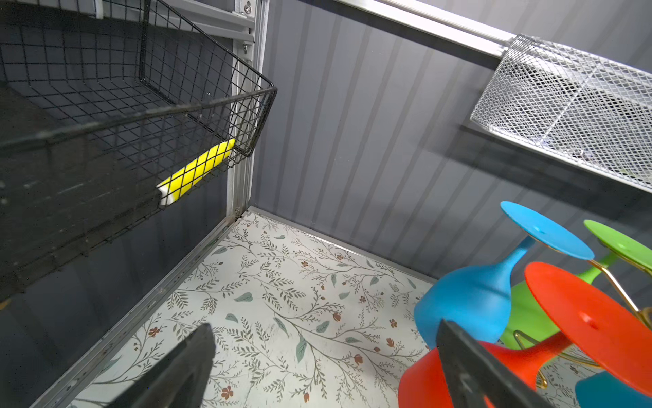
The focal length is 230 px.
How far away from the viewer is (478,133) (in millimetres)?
437

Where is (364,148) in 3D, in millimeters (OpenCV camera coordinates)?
(85, -115, 502)

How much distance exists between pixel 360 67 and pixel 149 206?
16.21 inches

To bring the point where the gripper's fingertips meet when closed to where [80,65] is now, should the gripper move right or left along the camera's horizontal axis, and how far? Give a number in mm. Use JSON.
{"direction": "left", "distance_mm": 221}

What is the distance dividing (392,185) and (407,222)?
0.10 meters

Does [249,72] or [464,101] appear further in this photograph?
[249,72]

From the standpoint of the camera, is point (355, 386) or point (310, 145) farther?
point (310, 145)

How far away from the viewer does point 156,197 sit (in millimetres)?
162

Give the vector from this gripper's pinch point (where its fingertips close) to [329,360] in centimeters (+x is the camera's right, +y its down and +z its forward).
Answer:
(0.6, 18.6, 27.7)

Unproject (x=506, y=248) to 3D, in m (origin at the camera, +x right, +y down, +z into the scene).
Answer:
(0.419, 0.096, 0.532)

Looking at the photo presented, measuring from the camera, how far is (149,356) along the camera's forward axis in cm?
31.2

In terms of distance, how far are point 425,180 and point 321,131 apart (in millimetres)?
250

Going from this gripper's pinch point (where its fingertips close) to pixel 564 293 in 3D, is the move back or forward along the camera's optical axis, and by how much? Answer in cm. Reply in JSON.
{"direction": "forward", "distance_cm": 5.1}

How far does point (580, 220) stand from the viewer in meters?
0.47

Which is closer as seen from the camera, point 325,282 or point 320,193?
point 325,282

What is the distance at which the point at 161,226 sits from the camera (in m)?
0.40

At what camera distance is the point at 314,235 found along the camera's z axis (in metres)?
0.59

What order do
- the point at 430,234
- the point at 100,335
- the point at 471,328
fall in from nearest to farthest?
1. the point at 471,328
2. the point at 100,335
3. the point at 430,234

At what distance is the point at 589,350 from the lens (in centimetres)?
11.2

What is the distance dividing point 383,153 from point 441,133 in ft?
0.38

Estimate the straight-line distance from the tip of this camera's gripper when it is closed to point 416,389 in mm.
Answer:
170

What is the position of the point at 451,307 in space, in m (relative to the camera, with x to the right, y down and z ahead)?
(0.139, 0.107, 0.255)

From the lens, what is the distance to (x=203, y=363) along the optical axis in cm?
8.5

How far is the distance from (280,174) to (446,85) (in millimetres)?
396

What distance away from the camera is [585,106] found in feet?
0.92

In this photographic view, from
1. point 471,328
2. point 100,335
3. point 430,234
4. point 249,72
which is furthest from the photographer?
point 430,234

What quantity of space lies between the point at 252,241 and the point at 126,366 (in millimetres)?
270
